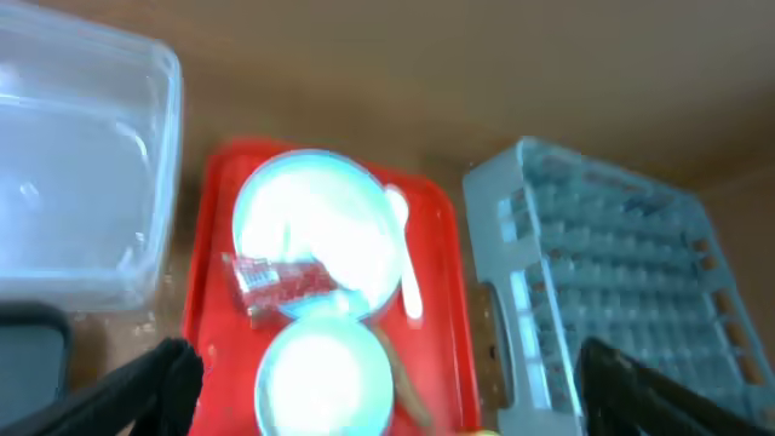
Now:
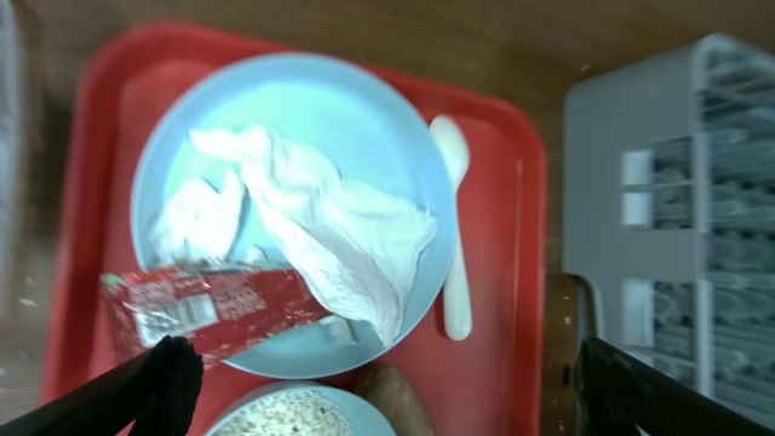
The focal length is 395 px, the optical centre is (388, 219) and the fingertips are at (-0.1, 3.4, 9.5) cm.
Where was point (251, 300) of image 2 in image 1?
[297, 274]
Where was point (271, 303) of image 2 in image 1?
[307, 277]
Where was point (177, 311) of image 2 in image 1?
[259, 275]
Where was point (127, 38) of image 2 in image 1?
[225, 144]
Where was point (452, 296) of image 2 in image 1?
[408, 291]
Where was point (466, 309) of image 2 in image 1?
[418, 299]
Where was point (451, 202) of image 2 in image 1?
[401, 232]
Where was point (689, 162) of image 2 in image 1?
[525, 201]
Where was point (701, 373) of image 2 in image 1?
[555, 321]
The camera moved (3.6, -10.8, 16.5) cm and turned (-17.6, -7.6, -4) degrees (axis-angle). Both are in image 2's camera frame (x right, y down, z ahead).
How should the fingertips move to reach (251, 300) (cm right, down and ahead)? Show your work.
Same point in image 1: (297, 274)
Lens distortion: small
Without the rotation = (297, 274) rotated by (17.6, 7.6, 4) degrees = (351, 147)
Parallax in y = 147 - 300 = -153 px
Pixels from centre = 147 - 219 = -72 px
Depth = (focal length × move down - pixels from centre × move ahead) / parallax = (395 × (-10.8) - (-72) × 16.5) / (-153) = (-4266 - (-1188)) / (-153) = -3078 / (-153) = 20.1 cm
Right of the camera = (x - centre x) × depth / focal length = (251 - 388) × 20.1 / 395 = -7.0 cm
Down from the camera = (y - centre y) × depth / focal length = (300 - 219) × 20.1 / 395 = 4.1 cm
Offset = (right, down, depth) - fingertips = (-7.0, 4.1, 20.1) - (-0.1, 3.4, 9.5) = (-6.9, 0.7, 10.6) cm
Between the fingers? no
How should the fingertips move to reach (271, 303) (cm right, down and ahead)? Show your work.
Same point in image 1: (307, 277)
Lens distortion: small
Without the rotation = (307, 277) rotated by (17.6, 7.6, 4) degrees = (361, 151)
Parallax in y = 151 - 303 = -152 px
Pixels from centre = 151 - 219 = -68 px
Depth = (focal length × move down - pixels from centre × move ahead) / parallax = (395 × (-10.8) - (-68) × 16.5) / (-152) = (-4266 - (-1122)) / (-152) = -3144 / (-152) = 20.7 cm
Right of the camera = (x - centre x) × depth / focal length = (271 - 388) × 20.7 / 395 = -6.1 cm
Down from the camera = (y - centre y) × depth / focal length = (303 - 219) × 20.7 / 395 = 4.4 cm
Offset = (right, down, depth) - fingertips = (-6.1, 4.4, 20.7) - (-0.1, 3.4, 9.5) = (-6.0, 1.0, 11.2) cm
Between the fingers? no
